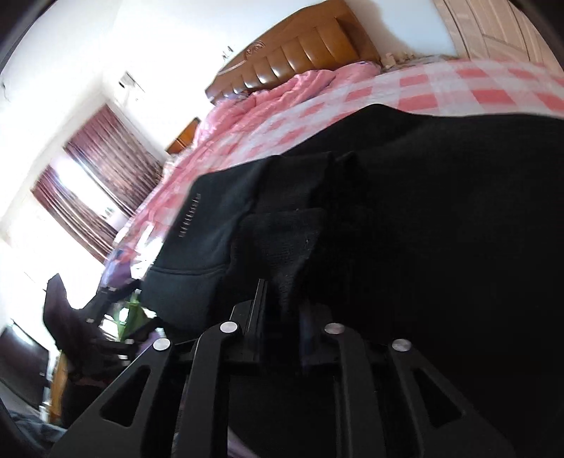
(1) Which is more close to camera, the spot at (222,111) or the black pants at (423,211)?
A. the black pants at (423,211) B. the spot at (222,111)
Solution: A
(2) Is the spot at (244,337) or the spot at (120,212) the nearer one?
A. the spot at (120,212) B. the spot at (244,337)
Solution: B
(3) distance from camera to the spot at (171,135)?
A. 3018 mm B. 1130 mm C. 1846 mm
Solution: A
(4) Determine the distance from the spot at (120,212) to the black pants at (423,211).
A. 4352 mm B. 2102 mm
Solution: A
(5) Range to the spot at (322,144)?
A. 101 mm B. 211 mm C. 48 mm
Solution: B
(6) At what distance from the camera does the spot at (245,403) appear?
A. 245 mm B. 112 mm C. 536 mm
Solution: B
